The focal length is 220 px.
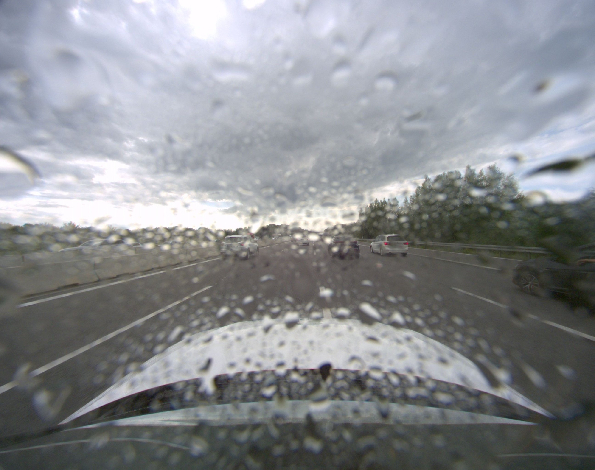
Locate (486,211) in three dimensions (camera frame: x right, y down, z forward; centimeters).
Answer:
(1966, -232, 2370)

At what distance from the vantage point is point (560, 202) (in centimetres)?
1334

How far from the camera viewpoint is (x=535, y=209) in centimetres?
1515

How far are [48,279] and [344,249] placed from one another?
39.6ft

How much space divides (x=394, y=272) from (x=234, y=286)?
6.23m

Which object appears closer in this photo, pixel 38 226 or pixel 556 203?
pixel 556 203

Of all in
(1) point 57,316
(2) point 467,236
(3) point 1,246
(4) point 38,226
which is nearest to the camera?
(1) point 57,316

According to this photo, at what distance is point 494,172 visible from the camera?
77.1 feet

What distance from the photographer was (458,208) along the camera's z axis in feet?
83.4

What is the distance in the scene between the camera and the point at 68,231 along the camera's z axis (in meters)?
69.0

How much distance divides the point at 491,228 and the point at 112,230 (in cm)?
8959

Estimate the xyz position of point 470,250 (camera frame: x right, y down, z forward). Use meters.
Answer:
(13.95, 1.36, 18.43)

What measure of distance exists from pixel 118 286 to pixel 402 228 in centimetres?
4343

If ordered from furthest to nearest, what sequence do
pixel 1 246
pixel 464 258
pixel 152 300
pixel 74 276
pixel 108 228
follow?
pixel 108 228
pixel 1 246
pixel 464 258
pixel 74 276
pixel 152 300

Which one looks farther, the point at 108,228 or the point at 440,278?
the point at 108,228

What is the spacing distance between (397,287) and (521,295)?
2.86 metres

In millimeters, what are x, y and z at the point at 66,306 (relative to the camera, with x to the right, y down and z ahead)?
(-5433, 1666, 5154)

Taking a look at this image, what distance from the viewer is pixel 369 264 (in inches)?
495

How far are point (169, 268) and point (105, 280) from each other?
284 cm

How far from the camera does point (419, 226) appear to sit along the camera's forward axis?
3353cm

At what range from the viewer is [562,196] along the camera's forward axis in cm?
1364

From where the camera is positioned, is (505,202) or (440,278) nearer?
(440,278)

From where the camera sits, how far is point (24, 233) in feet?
210
